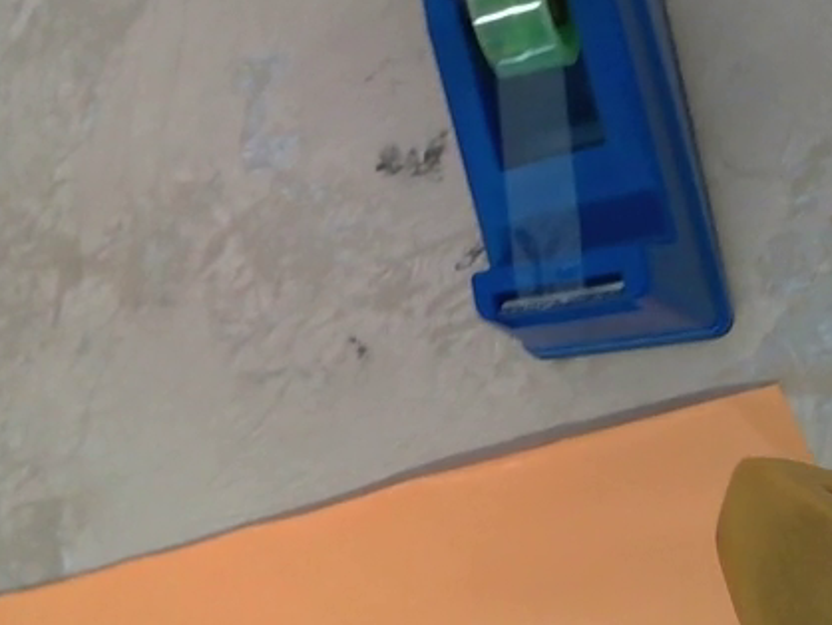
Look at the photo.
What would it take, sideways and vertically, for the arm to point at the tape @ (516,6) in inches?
1.8 inches right and 1.3 inches up
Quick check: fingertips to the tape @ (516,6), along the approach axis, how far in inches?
around 5.3 inches
